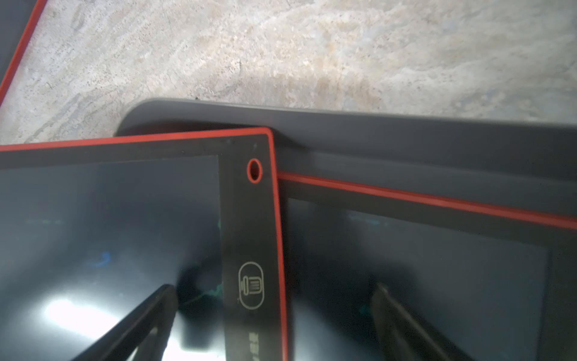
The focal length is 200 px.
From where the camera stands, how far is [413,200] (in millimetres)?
92

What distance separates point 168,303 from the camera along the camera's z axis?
0.090 m

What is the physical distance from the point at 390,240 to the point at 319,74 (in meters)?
0.096

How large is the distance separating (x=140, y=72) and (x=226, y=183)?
13.5cm

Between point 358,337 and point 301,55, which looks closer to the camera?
point 358,337

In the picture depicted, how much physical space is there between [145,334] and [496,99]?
185mm

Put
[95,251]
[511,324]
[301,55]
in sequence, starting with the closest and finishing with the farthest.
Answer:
[511,324] → [95,251] → [301,55]

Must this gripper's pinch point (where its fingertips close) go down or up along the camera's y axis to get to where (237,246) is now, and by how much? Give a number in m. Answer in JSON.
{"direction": "up", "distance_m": 0.021}

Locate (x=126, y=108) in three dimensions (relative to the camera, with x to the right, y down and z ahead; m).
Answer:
(-0.121, -0.054, 0.164)

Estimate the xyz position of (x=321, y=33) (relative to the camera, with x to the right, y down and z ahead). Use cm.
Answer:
(2.9, -8.5, 12.6)

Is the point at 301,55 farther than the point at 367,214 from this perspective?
Yes

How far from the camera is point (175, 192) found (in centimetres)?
10.2

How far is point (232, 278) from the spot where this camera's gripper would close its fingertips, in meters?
0.022

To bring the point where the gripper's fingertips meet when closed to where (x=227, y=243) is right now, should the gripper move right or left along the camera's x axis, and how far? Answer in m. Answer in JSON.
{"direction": "left", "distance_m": 0.024}

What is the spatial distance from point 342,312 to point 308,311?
0.016 metres

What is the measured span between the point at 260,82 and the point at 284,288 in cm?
11.6

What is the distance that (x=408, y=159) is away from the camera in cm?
9.3

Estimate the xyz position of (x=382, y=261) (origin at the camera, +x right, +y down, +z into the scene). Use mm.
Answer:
(50, 35, 93)

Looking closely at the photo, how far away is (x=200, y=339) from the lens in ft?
0.315

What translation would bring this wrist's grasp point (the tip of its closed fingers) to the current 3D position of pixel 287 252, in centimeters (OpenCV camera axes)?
(0.6, -1.5, 1.1)

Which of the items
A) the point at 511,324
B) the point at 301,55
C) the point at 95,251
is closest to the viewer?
the point at 511,324

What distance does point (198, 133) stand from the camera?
9.9 centimetres

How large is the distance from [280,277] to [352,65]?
4.62 inches

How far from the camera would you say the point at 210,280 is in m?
0.098

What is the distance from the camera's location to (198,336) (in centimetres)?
9.6

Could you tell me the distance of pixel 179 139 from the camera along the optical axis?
0.100 m
